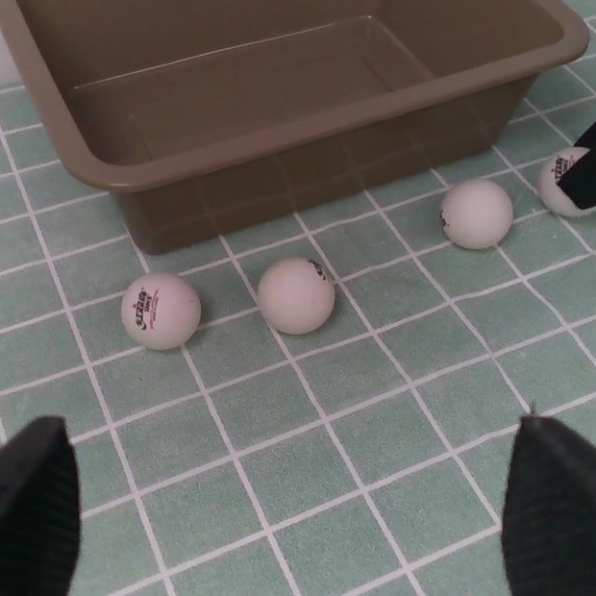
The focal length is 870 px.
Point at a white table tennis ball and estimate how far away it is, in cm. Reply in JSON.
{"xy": [293, 286], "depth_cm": 42.9}
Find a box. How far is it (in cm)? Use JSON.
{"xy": [276, 54], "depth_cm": 62.0}
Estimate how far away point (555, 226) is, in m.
0.515
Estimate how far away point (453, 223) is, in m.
0.483
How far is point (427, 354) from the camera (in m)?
0.448
